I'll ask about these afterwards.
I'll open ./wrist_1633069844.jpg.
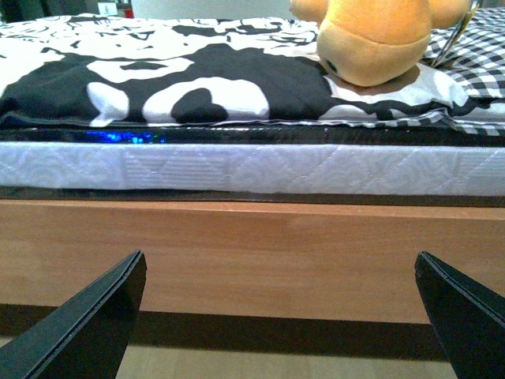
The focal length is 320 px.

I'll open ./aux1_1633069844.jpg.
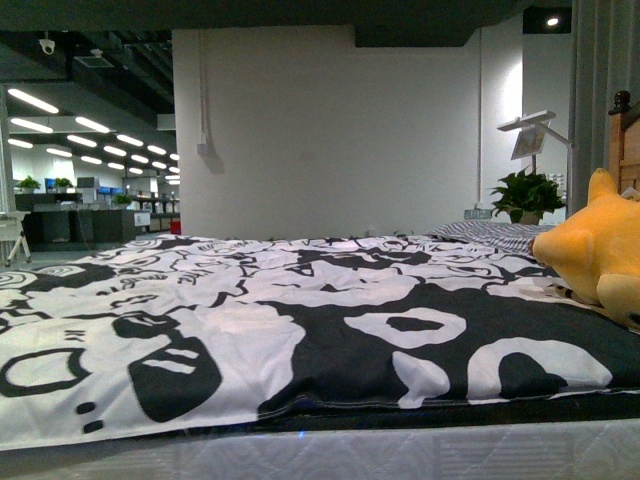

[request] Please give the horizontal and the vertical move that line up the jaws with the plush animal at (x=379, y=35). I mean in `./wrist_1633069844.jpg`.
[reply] 10.7 centimetres right, 5.1 centimetres up
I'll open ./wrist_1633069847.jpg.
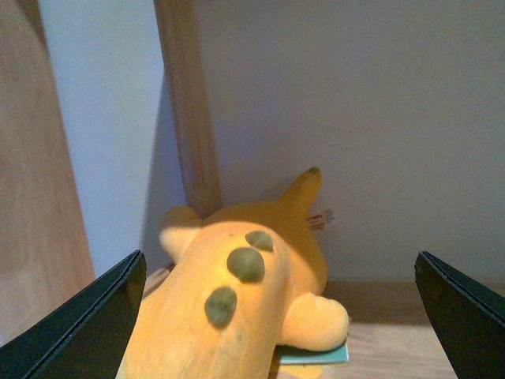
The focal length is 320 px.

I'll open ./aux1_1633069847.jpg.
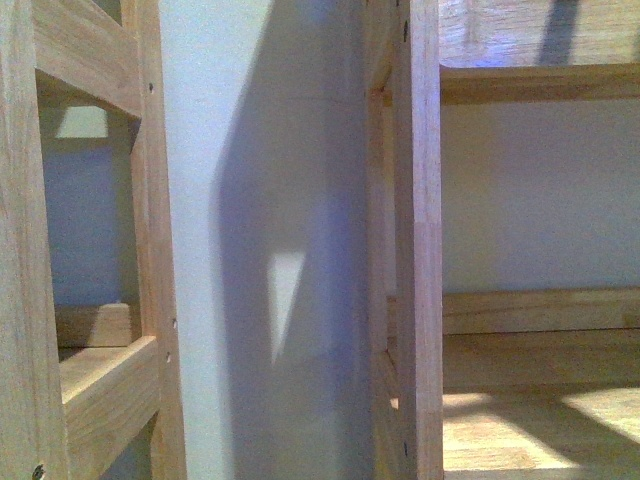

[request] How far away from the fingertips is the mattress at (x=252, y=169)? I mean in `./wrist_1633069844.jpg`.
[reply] 22.0 centimetres
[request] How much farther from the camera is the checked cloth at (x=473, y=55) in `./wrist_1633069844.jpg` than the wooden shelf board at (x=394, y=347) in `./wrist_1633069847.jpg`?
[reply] 9.1 centimetres
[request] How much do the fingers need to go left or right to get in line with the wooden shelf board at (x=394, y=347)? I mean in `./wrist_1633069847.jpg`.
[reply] 11.2 centimetres right
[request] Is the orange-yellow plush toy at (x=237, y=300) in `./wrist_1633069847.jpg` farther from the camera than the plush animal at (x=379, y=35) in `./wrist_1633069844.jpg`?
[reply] No
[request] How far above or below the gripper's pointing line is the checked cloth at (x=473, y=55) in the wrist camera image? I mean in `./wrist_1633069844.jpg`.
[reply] 2.8 centimetres up
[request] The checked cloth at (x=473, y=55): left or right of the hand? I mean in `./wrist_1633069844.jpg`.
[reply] Right
